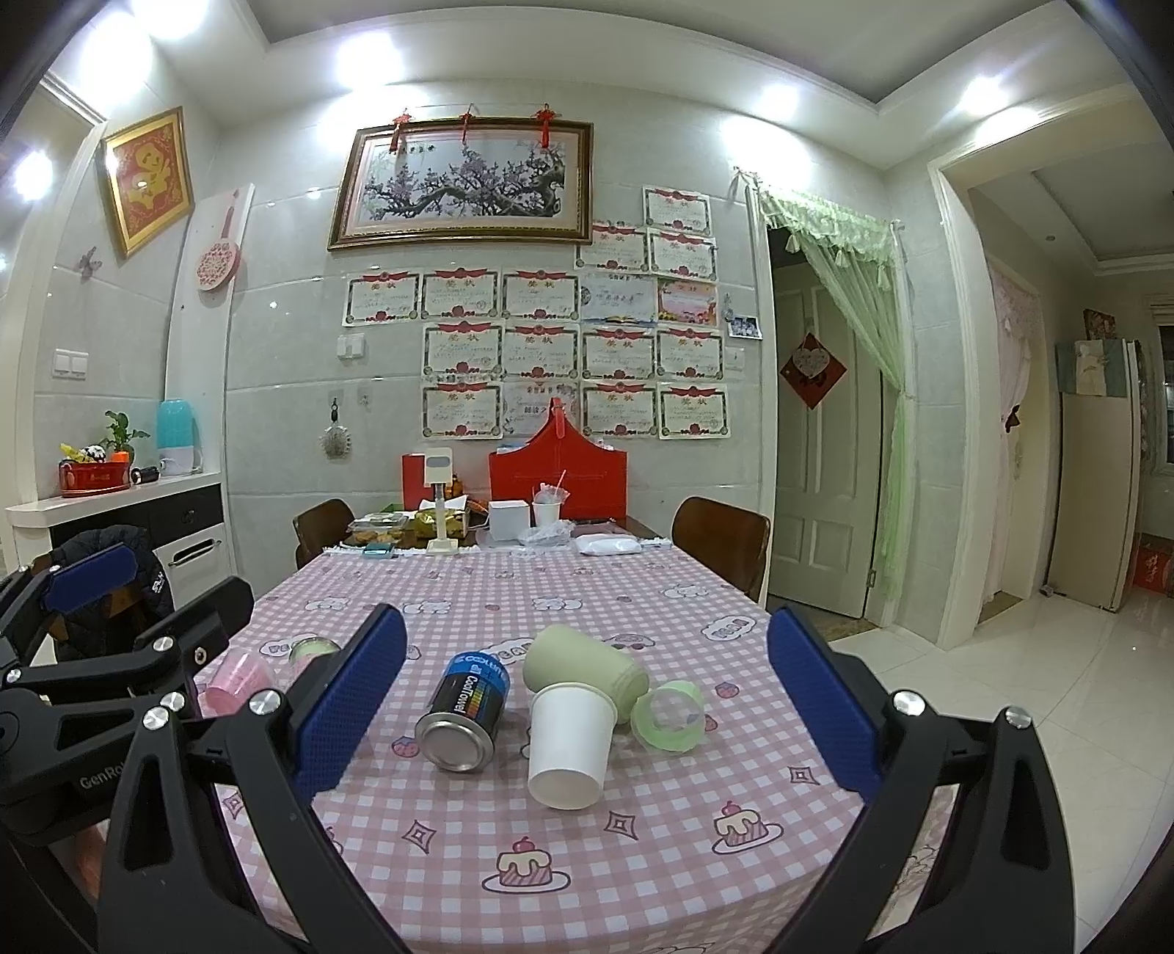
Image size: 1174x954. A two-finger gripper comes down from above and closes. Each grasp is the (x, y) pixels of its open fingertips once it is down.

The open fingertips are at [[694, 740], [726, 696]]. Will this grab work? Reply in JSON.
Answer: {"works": false, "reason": "slips"}

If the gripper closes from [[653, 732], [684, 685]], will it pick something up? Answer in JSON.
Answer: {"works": true}

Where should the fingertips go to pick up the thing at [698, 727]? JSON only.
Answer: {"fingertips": [[625, 708], [717, 726]]}

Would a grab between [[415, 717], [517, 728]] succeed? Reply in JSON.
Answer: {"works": true}

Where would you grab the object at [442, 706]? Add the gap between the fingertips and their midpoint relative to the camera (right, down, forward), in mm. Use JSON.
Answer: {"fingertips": [[423, 709], [517, 718]], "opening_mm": 85, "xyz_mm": [-99, 202, 344]}

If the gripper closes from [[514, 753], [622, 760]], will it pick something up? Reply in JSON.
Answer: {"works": true}

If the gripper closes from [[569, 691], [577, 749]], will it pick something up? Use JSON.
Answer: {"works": false, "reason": "slips"}

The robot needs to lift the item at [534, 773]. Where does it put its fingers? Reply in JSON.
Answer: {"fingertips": [[517, 744], [624, 749]]}

